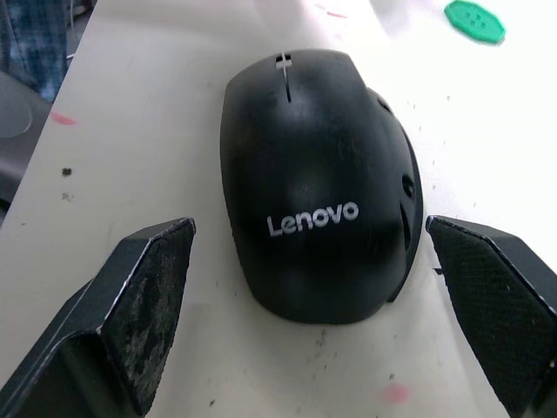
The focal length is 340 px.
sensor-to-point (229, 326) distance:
0.11 m
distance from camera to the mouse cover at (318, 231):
0.10 m
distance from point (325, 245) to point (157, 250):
0.04 m
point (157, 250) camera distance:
0.07 m
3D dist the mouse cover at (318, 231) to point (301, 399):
0.05 m
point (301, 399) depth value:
0.10 m
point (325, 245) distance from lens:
0.10 m
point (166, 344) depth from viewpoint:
0.08 m
